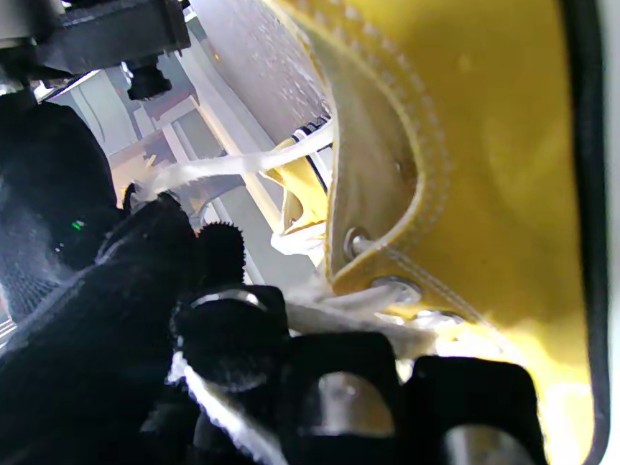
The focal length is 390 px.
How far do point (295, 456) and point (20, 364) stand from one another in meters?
0.044

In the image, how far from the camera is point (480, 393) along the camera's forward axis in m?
0.065

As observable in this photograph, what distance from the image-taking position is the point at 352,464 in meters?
0.057

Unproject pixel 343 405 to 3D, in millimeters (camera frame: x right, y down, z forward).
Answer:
(5, 27, 60)

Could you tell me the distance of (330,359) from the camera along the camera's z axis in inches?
2.59

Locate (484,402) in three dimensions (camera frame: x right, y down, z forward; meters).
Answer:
(0.027, 0.027, 0.064)

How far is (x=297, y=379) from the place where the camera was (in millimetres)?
64

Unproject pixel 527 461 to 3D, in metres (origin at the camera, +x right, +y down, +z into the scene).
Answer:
(0.031, 0.033, 0.058)

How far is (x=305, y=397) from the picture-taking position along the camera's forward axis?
0.202 ft

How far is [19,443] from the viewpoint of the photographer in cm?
4.7

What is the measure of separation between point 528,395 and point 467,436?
0.046 feet

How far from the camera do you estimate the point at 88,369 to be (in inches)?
2.25

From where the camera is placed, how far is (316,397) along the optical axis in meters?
0.061

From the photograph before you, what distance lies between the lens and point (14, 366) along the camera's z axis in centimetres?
5.3
